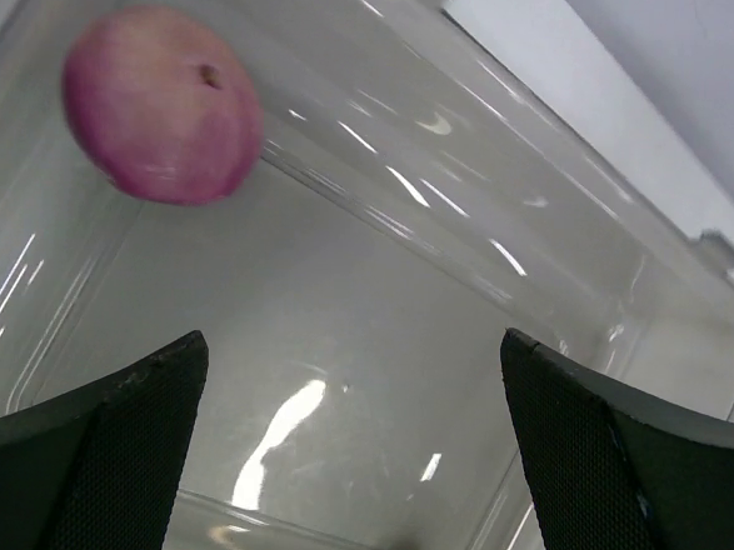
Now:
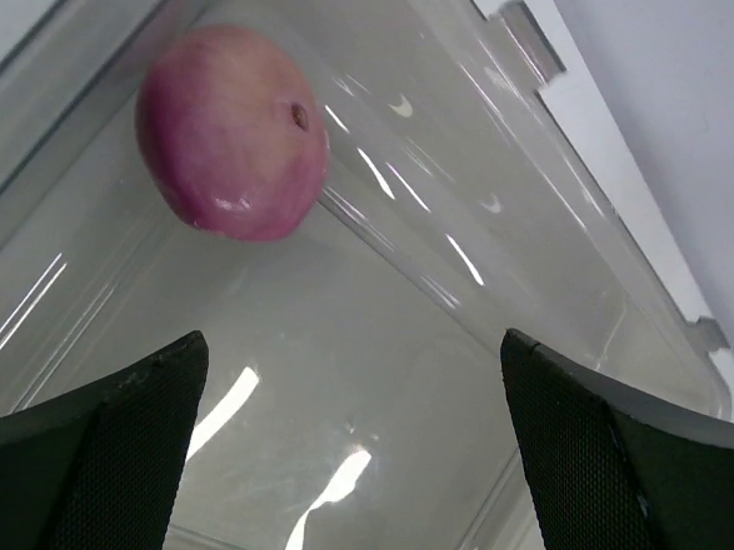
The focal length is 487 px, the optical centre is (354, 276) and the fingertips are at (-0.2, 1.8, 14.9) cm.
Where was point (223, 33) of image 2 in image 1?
[129, 11]
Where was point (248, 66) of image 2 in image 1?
[149, 35]
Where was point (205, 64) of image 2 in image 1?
[109, 40]
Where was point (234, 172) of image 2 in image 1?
[148, 136]
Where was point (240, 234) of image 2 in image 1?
[175, 196]
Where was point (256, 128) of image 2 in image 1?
[163, 91]
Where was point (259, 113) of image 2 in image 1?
[164, 77]
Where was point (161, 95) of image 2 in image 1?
[73, 75]
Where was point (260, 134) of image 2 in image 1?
[167, 97]
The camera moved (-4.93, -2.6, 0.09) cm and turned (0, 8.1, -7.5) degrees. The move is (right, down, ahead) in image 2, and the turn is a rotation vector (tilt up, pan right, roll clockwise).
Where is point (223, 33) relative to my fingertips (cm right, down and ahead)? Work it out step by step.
Same point in image 1: (129, 11)
Lens distortion: small
Without the rotation = (129, 11) rotated by (0, -8.1, 7.5) degrees = (80, -43)
Disparity in x = 80 - 223 = -143 px
Pixels from centre = 80 - 354 = -274 px
Depth = (focal length * move right - pixels from centre * move ahead) / disparity = (487 * (-4.93) - (-274) * 0.09) / (-143) = (-2400.91 - (-24.66)) / (-143) = -2376.25 / (-143) = 16.6 cm
Right of the camera = (x - centre x) * depth / focal length = (223 - 354) * 16.6 / 487 = -4.5 cm
Down from the camera = (y - centre y) * depth / focal length = (33 - 276) * 16.6 / 487 = -8.3 cm
From the fingertips = (right, down, depth) - fingertips = (-4.5, -8.3, 16.6) - (-0.2, 1.8, 14.9) = (-4.3, -10.1, 1.7) cm
Between the fingers? no
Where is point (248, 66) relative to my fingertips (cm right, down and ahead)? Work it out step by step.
Same point in image 1: (149, 35)
Lens distortion: small
Without the rotation = (149, 35) rotated by (0, -8.1, 7.5) degrees = (99, -13)
Disparity in x = 99 - 248 = -149 px
Pixels from centre = 99 - 354 = -255 px
Depth = (focal length * move right - pixels from centre * move ahead) / disparity = (487 * (-4.93) - (-255) * 0.09) / (-149) = (-2400.91 - (-22.95)) / (-149) = -2377.96 / (-149) = 16.0 cm
Right of the camera = (x - centre x) * depth / focal length = (248 - 354) * 16.0 / 487 = -3.5 cm
Down from the camera = (y - centre y) * depth / focal length = (66 - 276) * 16.0 / 487 = -6.9 cm
From the fingertips = (right, down, depth) - fingertips = (-3.5, -6.9, 16.0) - (-0.2, 1.8, 14.9) = (-3.3, -8.7, 1.1) cm
Between the fingers? no
